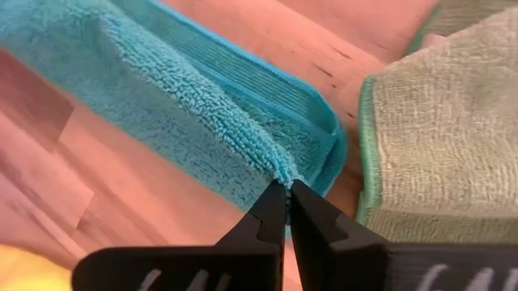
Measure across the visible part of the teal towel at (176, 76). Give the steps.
Physical size ≈ 8.5 cm
Edge pixels: (136, 138), (206, 30)
Apparent size = sqrt((206 - 136)^2 + (138 - 30)^2) = 129 px
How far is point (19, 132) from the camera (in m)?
0.211
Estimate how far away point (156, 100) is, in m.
0.162
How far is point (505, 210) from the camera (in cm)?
9.7
